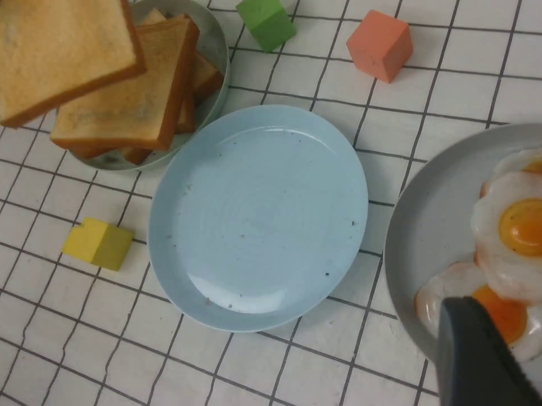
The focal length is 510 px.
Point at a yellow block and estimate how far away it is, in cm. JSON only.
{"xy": [99, 241], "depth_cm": 42.6}
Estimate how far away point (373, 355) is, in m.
0.357
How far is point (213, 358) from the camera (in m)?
0.396
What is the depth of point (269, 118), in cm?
43.6
